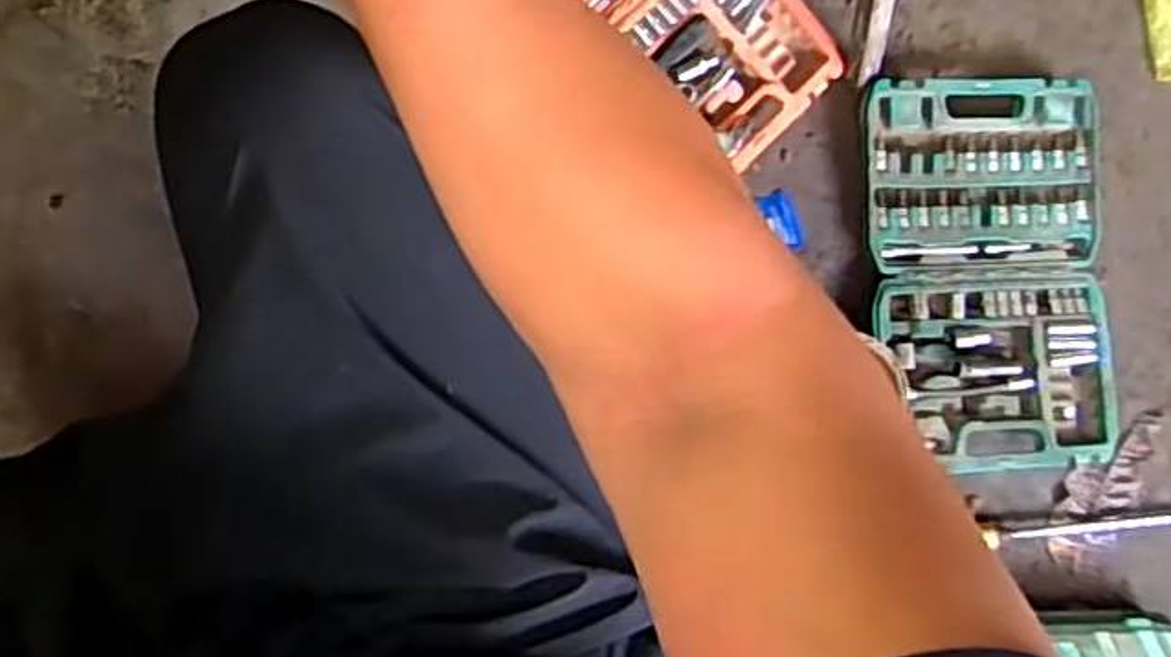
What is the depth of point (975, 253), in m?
1.035
